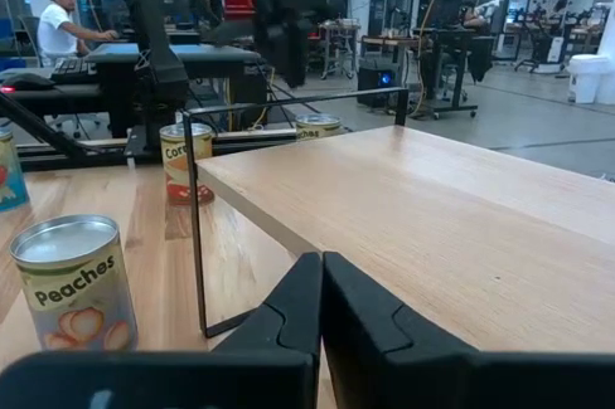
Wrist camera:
Operator: To bring the silver lid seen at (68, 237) to the middle of the view, should the viewport pan right or left?
Robot: Left.
Operator: Which vertical edge of the frame is the closest one to the silver lid, right or left?
Robot: Left.
